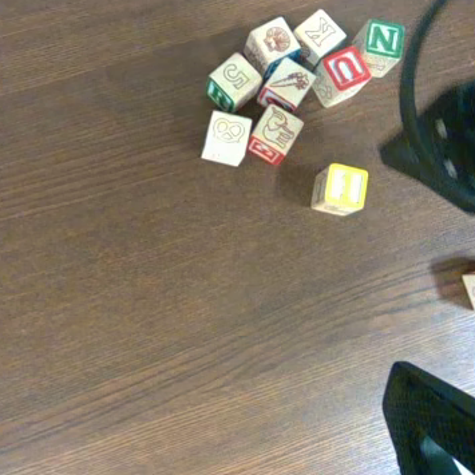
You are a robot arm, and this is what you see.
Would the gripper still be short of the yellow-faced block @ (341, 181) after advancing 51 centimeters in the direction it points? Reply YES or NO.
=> NO
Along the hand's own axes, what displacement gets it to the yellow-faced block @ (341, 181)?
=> 124 millimeters to the right; 34 millimeters down; 237 millimeters forward
